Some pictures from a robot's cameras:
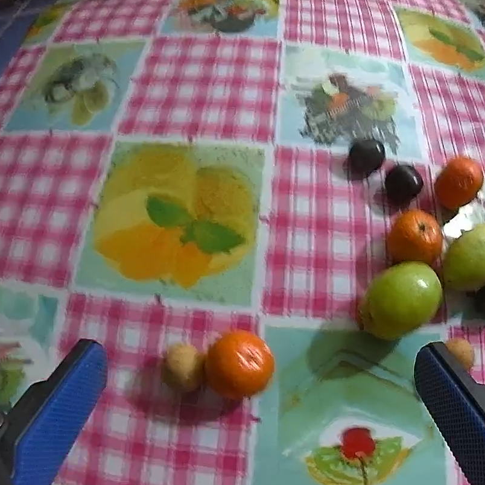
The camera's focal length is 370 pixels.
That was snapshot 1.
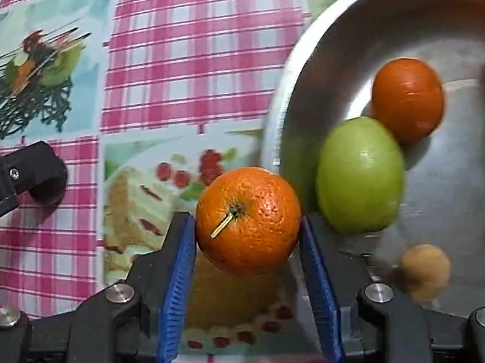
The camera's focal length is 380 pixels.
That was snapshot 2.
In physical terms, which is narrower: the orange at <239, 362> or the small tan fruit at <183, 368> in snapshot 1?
The small tan fruit
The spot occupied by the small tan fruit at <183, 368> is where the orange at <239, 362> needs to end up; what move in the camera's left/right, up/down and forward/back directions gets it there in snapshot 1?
Left 28 millimetres, down 6 millimetres and forward 7 millimetres
